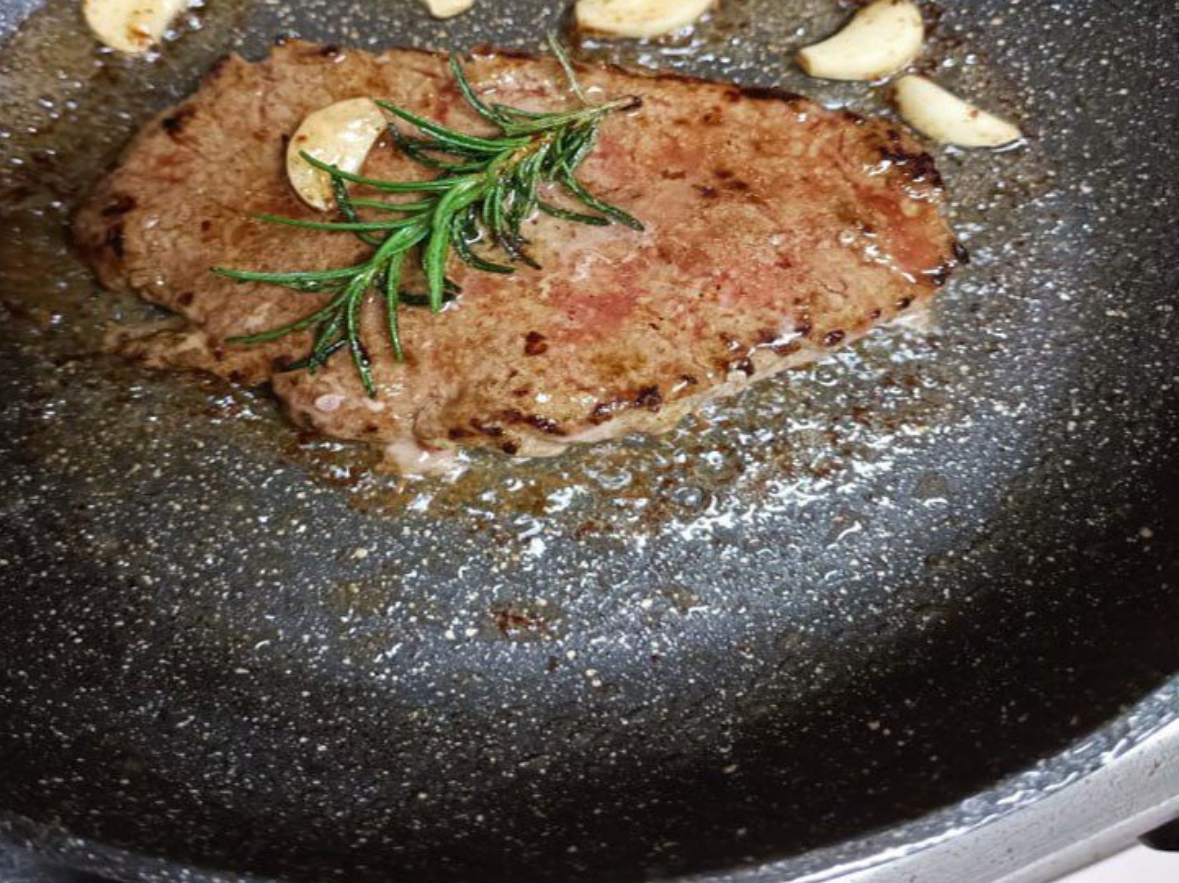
<question>Can you tell me whether the sliced garlic clove near (651, 0) or pixel (520, 694) is closer to the camera?</question>
<answer>pixel (520, 694)</answer>
<question>From this vantage point, how far off is pixel (981, 700)? Measure in centimetres. Leave out the unit.</question>
<answer>33.3</answer>
<question>How far into the scene is the steak near (591, 304), counting from the camera? Measure in centimetres. Leave out the unit.</question>
<answer>35.1</answer>
<question>So is the rosemary sprig further from the camera than 20 cm, would you say?</question>
<answer>yes</answer>
<question>What distance is pixel (211, 152) from the camera at? Measure in centimetres. Leave out the unit.</question>
<answer>37.0</answer>
<question>Depth reading at pixel (808, 236)? Measure in centimetres. Leave out the unit.</question>
<answer>35.9</answer>
